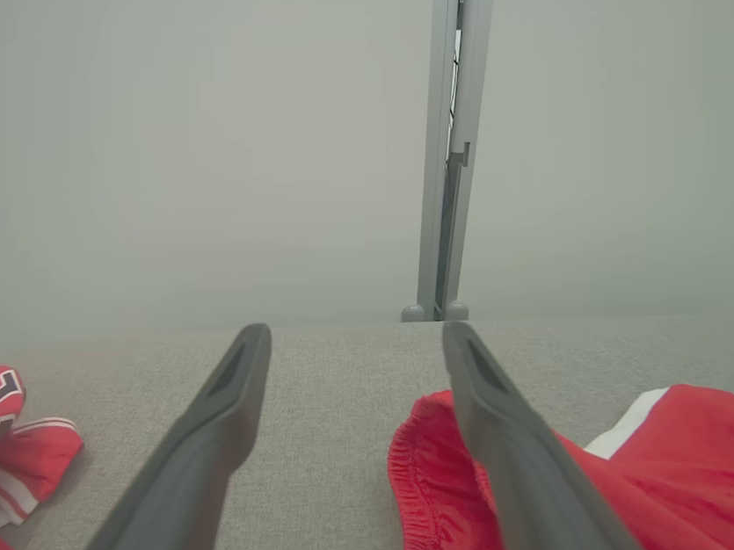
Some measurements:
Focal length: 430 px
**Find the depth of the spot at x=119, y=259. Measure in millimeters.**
approximately 676 millimeters

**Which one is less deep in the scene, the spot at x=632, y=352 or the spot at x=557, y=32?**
the spot at x=632, y=352

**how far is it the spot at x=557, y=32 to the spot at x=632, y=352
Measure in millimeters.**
approximately 439 millimeters

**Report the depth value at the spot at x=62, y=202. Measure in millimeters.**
approximately 634 millimeters

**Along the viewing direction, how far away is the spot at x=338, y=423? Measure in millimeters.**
approximately 294 millimeters

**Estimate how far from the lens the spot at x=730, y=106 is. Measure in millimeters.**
approximately 615 millimeters

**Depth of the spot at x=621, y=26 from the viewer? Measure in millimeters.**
approximately 577 millimeters

